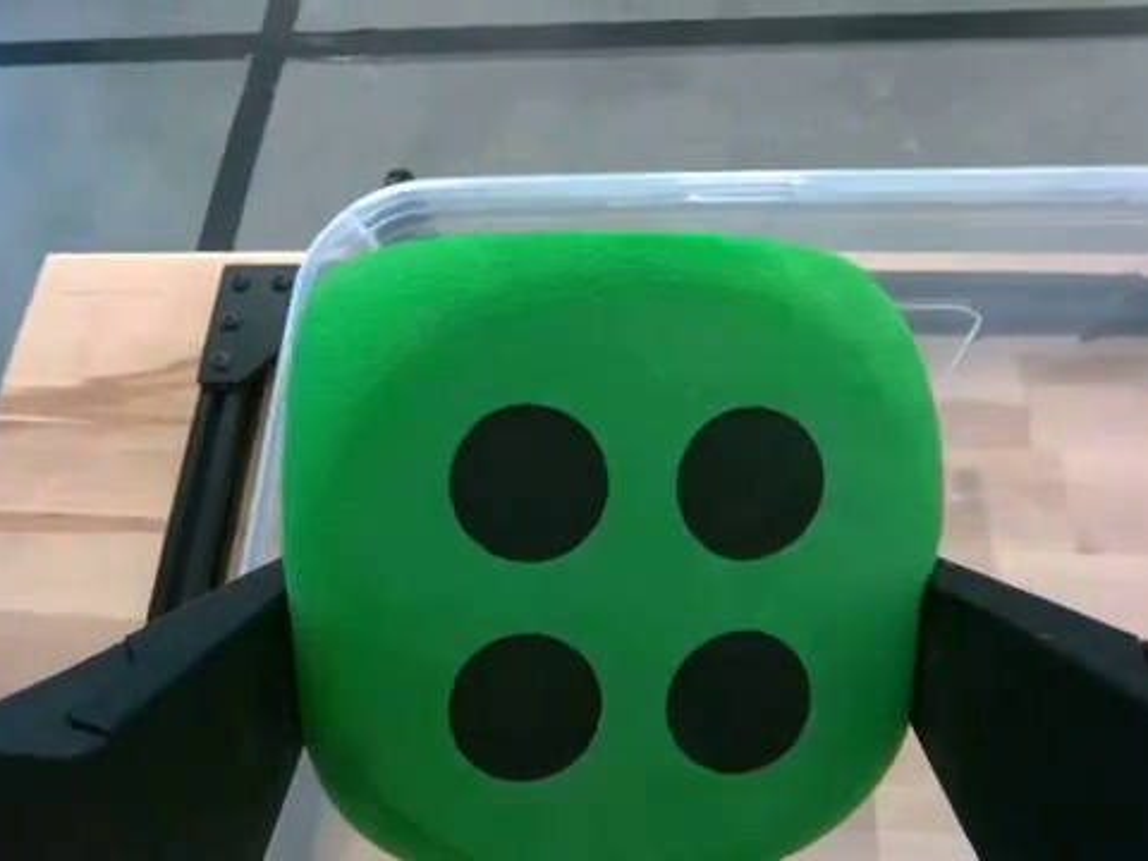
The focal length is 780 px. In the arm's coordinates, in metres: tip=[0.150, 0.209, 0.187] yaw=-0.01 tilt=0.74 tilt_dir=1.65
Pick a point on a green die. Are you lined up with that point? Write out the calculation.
Green die: at (603, 539)
Spot straight below the gripper: (609, 571)
Gap right in the image: about 0.000 m
Gap up in the image: about -0.003 m
Image right, in the arm's axes = (cos(yaw), sin(yaw)) = (cos(-0.01), sin(-0.01)) = (1.000, -0.010)
Image up, in the arm's axes = (-sin(yaw), cos(yaw)) = (0.010, 1.000)
Move = gap right * image right + gap up * image up = 0.000 * (1.000, -0.010) + (-0.003) * (0.010, 1.000) = (0.000, -0.003) m
Target = tip + move = (0.150, 0.209) + (0.000, -0.003) = (0.150, 0.206) m
Distance to move = sqrt(0.000^2 + (-0.003)^2) = 0.003 m
Lined up (within 0.02 m)? 0.003 < 0.02, so yes
